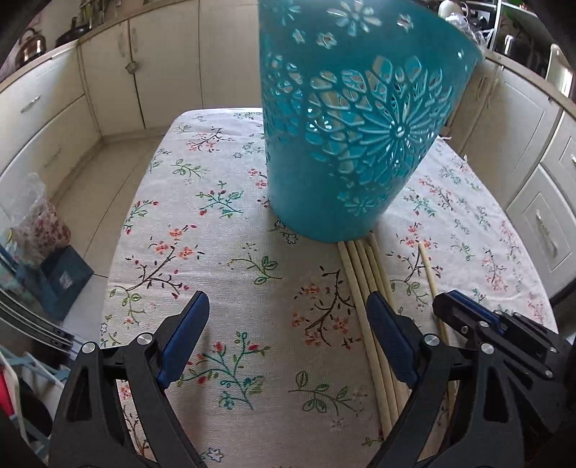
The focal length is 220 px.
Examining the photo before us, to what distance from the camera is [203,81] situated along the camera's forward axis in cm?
78.8

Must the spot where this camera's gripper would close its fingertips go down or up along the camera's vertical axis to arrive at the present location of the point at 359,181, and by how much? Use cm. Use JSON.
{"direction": "up", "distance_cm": 6.3}

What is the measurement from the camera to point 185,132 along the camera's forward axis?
0.243 m

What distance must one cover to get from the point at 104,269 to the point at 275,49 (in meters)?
0.786

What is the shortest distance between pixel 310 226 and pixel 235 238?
0.181 ft

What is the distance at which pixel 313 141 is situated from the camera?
0.339 feet

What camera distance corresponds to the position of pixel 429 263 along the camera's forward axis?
16.3 centimetres

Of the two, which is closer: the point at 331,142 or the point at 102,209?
the point at 331,142

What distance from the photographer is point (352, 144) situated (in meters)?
0.095

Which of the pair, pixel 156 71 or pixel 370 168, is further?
pixel 156 71

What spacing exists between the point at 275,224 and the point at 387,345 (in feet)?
0.394

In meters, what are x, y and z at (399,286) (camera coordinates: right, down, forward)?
(0.085, 0.039, 0.149)

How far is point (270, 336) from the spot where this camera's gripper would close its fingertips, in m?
0.029

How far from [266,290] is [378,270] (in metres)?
0.085

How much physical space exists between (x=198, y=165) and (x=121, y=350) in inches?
7.36

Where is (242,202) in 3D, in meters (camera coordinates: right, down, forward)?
(-0.037, -0.026, 0.182)

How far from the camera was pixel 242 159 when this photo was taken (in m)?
0.217

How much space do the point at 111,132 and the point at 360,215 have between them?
1.461 m

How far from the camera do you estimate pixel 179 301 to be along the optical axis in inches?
4.89

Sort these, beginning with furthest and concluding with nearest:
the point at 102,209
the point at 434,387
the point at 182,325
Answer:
the point at 102,209
the point at 182,325
the point at 434,387

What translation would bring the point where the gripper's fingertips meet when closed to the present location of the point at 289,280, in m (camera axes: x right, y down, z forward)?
(0.002, -0.004, 0.015)

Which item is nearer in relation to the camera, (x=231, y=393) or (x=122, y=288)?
(x=231, y=393)

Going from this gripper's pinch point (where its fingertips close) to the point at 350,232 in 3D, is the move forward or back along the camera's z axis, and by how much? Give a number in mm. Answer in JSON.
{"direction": "forward", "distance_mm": 27}

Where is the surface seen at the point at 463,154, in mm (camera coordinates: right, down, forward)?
(722, -323, 648)

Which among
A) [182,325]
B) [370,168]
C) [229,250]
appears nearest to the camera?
[182,325]

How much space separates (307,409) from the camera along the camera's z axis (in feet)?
0.308

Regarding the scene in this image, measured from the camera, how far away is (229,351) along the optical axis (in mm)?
111
